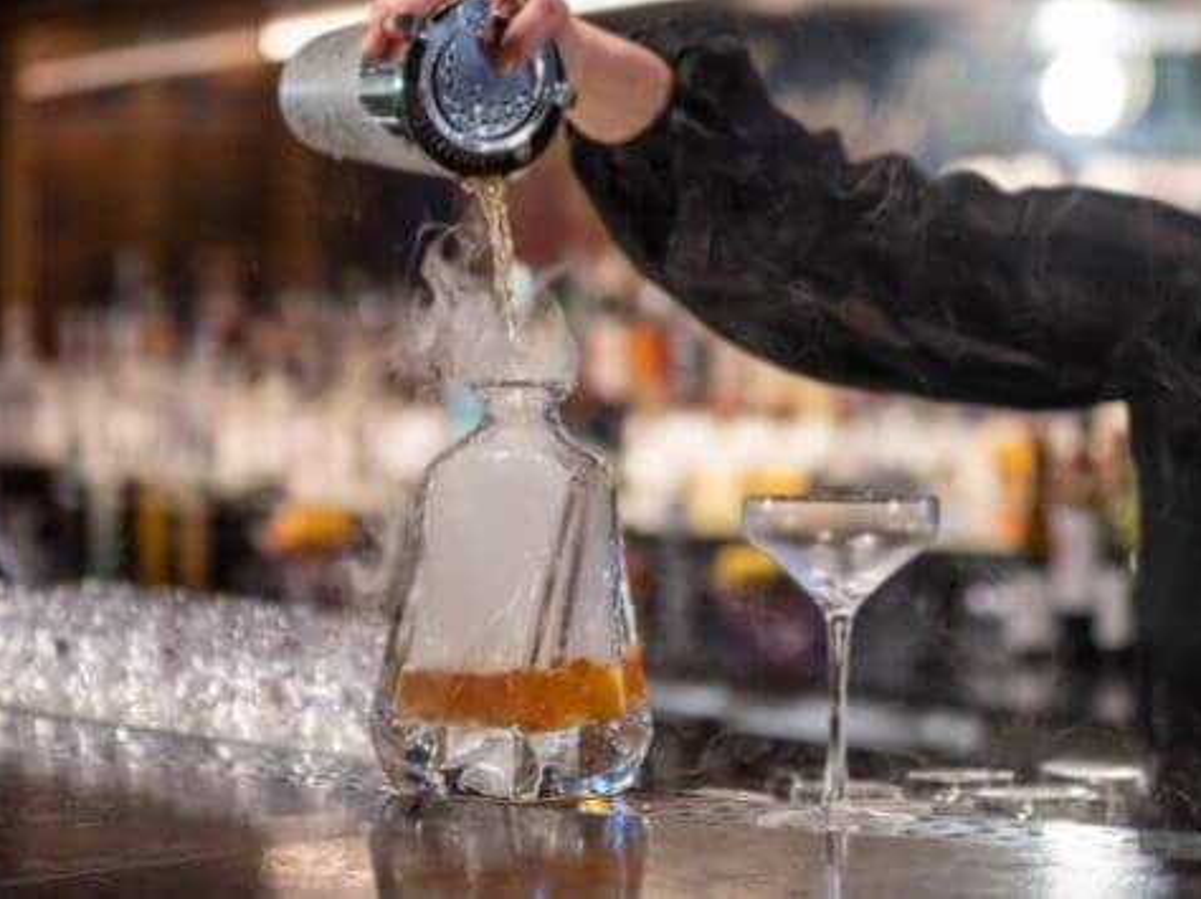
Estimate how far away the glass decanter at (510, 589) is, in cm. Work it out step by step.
Endpoints: (513, 379), (510, 802)
Real size ≈ 21.6 cm
Apparent size = √((513 − 510)² + (802 − 379)²) = 423 px
Focal length ≈ 2730 px
Depth = focal length × real size ÷ apparent size = 2730 × 21.6 ÷ 423 = 139.4 cm
